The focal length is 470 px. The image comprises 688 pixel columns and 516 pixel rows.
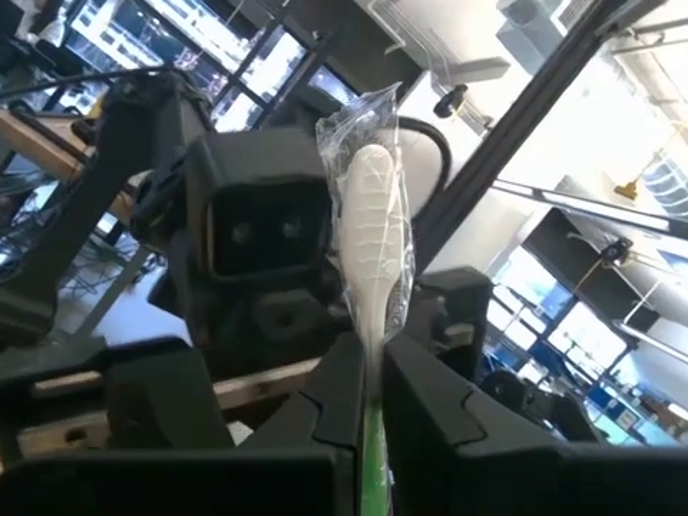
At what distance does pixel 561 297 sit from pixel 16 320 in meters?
5.360

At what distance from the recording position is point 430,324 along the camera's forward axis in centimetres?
17.7

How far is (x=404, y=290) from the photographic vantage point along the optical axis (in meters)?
0.103

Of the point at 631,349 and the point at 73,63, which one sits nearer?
the point at 73,63

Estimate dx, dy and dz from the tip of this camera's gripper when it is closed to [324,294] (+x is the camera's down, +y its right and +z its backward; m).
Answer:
(-0.005, -0.015, -0.078)

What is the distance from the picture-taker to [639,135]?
321.3 cm

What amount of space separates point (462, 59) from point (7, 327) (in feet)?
14.640

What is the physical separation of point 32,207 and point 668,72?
3861mm

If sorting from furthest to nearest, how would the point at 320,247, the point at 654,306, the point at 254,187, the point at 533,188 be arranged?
the point at 654,306 → the point at 533,188 → the point at 320,247 → the point at 254,187

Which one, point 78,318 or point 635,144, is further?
point 635,144

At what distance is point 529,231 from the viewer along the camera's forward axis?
4.774m

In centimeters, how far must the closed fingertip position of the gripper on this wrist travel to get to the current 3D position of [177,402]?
6.2

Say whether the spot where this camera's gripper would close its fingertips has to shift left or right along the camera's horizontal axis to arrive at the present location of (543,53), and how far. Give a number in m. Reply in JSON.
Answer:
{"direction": "right", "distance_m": 1.200}

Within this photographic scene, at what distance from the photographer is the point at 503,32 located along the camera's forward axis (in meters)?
2.946

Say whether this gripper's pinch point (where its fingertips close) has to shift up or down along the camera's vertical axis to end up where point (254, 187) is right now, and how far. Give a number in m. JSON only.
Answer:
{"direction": "up", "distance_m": 0.044}

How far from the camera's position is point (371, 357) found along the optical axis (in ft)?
0.301

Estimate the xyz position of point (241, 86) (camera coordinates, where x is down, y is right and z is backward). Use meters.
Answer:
(-1.540, -0.926, -4.156)

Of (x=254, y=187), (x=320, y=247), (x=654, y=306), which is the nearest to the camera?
(x=254, y=187)

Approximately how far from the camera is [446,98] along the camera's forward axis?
178.49 inches

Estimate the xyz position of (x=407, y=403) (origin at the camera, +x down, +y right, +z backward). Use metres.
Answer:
(0.024, 0.010, -0.075)

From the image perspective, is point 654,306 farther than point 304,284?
Yes

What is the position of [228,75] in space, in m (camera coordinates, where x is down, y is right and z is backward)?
(-1.625, -1.030, -4.105)

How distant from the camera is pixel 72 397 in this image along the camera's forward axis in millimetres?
144

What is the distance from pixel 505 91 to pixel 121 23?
10.689 ft

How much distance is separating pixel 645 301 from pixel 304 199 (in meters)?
6.014

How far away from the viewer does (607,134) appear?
11.330ft

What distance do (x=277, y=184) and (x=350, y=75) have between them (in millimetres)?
4862
